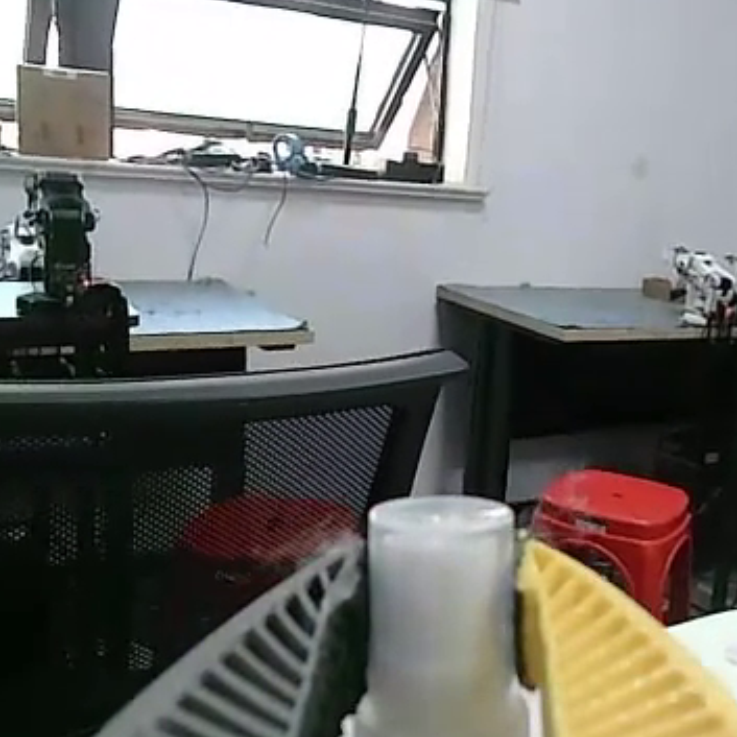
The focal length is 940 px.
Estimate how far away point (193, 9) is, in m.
2.300
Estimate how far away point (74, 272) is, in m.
1.165
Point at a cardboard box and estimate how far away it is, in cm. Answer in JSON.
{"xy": [61, 103], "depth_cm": 204.5}
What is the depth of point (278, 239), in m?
2.357
